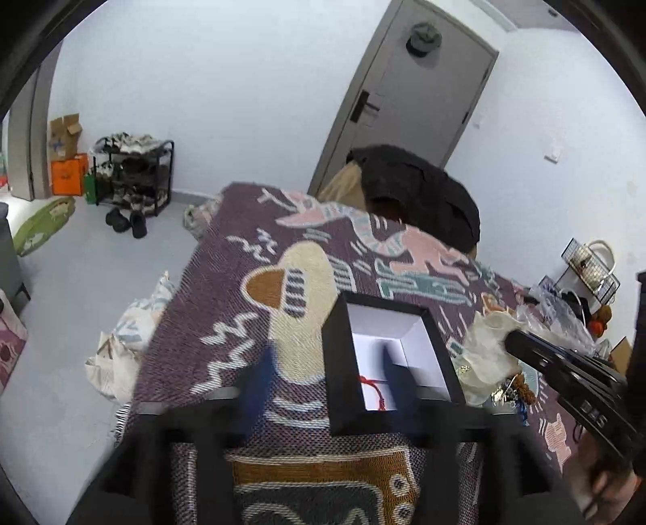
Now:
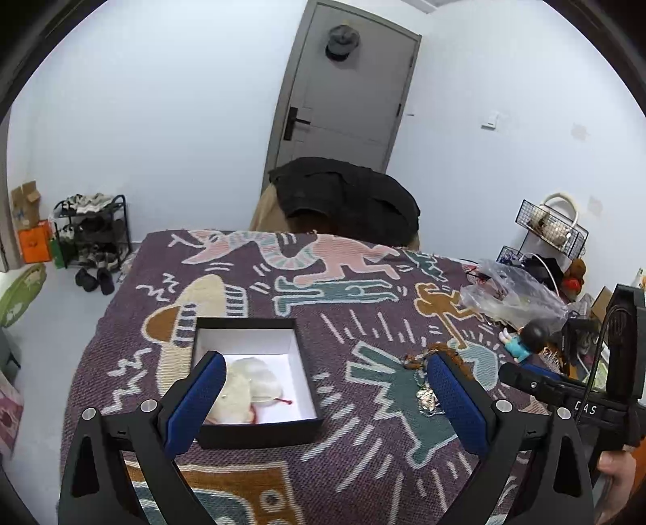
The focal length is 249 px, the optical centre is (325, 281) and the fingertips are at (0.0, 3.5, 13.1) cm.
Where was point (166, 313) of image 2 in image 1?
[269, 275]
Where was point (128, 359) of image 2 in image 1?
[228, 324]
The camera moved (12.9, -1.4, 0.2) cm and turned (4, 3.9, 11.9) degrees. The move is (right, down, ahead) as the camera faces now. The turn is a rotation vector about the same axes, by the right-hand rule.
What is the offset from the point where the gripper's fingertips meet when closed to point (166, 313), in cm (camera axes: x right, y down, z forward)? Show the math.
Same point in image 1: (269, 275)
Lens distortion: too large to triangulate
Depth ≈ 28.2 cm
Right of the camera ≈ -21.2 cm
Down from the camera ≈ 4.3 cm
Offset = (right, down, depth) - fingertips = (-21.2, 4.3, 28.2) - (0.0, 3.5, 13.1) = (-21.2, 0.8, 15.1) cm
Between the fingers? no
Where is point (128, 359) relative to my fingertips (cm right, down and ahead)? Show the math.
Same point in image 1: (228, 324)
Lens distortion: too large to triangulate
Depth ≈ 20.6 cm
Right of the camera ≈ -22.3 cm
Down from the camera ≈ 8.9 cm
Offset = (right, down, depth) - fingertips = (-22.3, 8.9, 20.6) - (0.0, 3.5, 13.1) = (-22.3, 5.4, 7.5) cm
Between the fingers? no
